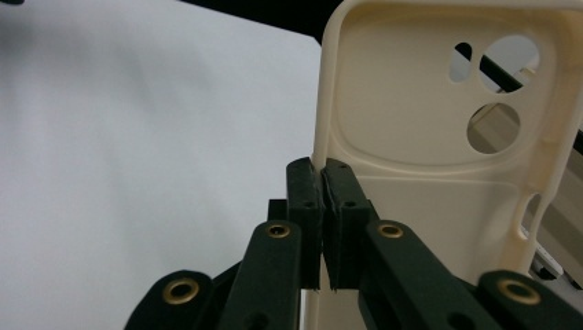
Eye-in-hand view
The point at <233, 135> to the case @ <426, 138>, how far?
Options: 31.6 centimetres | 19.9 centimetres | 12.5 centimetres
19.9 centimetres

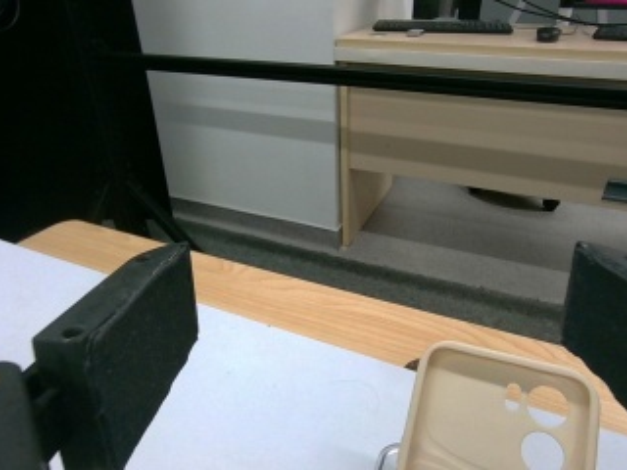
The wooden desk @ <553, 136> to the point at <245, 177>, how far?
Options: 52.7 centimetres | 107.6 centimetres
107.6 centimetres

